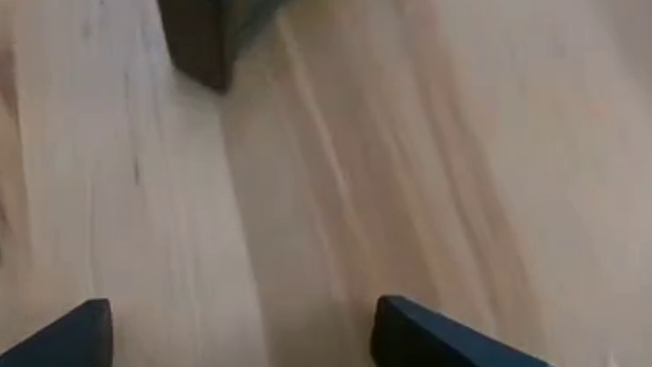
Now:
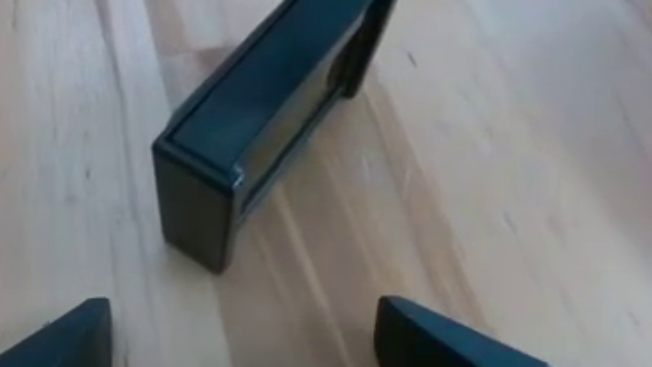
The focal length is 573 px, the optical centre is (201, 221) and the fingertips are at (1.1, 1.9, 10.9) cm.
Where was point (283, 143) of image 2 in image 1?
out of view
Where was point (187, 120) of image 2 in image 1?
out of view
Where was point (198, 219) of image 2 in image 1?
[197, 36]
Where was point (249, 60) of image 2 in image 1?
out of view
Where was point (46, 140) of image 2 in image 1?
out of view
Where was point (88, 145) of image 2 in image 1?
out of view
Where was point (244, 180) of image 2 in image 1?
out of view
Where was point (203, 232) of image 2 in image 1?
[203, 50]
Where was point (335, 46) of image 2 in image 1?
out of view
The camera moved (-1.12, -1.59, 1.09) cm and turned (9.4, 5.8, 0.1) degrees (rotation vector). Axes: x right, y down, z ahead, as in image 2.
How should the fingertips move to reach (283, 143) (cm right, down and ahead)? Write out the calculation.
Match in image 1: out of view, so can't triangulate
Depth ~ 10.8 cm
Right of the camera = (x - centre x) * depth / focal length = (283 - 201) * 10.8 / 573 = 1.5 cm
Down from the camera = (y - centre y) * depth / focal length = (143 - 221) * 10.8 / 573 = -1.5 cm
Offset = (right, down, depth) - fingertips = (1.5, -1.5, 10.8) - (1.1, 1.9, 10.9) = (0.4, -3.4, -0.1) cm
If I closed now, would that point be between the fingertips? no
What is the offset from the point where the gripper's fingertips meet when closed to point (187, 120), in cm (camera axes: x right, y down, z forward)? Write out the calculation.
Match in image 1: out of view, so can't triangulate
Depth ~ 8.9 cm
Right of the camera = (x - centre x) * depth / focal length = (187 - 201) * 8.9 / 573 = -0.2 cm
Down from the camera = (y - centre y) * depth / focal length = (120 - 221) * 8.9 / 573 = -1.6 cm
Offset = (right, down, depth) - fingertips = (-0.2, -1.6, 8.9) - (1.1, 1.9, 10.9) = (-1.3, -3.5, -2.0) cm
If I closed now, would that point be between the fingertips? no
